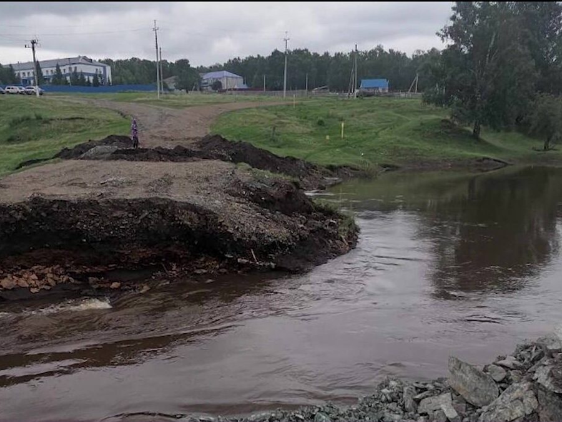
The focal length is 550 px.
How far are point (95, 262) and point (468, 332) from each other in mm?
8904

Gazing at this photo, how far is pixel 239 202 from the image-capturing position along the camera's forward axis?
53.6 ft

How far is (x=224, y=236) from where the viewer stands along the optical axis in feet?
48.0

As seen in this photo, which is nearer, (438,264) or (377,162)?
(438,264)

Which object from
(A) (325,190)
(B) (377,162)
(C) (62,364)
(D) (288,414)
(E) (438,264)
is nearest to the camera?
(D) (288,414)

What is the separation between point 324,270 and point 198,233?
3.62 metres

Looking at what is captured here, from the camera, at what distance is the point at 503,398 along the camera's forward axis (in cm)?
726

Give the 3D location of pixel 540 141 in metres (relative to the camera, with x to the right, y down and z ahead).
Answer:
(22.58, -6.05, 49.39)

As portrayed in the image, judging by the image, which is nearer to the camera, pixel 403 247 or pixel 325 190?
pixel 403 247

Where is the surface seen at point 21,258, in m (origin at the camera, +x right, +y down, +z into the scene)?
(-6.42, 1.18, 13.13)

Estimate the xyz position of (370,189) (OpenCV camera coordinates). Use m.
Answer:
(4.91, -1.17, 30.49)

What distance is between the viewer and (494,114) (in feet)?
147

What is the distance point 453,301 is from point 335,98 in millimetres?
62522

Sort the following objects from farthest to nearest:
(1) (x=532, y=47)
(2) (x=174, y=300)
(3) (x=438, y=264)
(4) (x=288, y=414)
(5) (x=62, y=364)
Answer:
(1) (x=532, y=47) > (3) (x=438, y=264) > (2) (x=174, y=300) > (5) (x=62, y=364) > (4) (x=288, y=414)

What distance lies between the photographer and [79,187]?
15.9m

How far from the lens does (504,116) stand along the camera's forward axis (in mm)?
44861

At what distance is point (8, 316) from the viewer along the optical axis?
455 inches

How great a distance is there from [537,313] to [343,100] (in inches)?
2235

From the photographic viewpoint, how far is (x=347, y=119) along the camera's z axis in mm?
51168

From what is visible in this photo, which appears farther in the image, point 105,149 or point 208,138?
point 208,138

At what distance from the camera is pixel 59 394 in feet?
28.5

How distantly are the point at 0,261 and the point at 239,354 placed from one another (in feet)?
22.2

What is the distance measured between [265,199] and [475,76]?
3300cm
